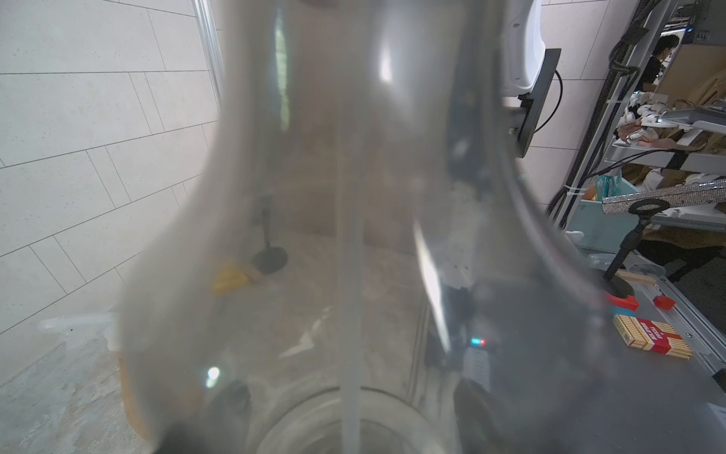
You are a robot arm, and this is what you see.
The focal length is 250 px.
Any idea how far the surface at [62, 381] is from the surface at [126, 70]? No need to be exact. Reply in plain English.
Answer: About 0.61 metres apart.
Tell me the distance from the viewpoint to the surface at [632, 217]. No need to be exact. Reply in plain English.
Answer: Around 0.64 metres.
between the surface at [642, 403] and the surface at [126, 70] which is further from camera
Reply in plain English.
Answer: The surface at [126, 70] is further away.
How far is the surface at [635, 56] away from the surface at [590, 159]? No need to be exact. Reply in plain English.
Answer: Best guess: 0.17 metres.
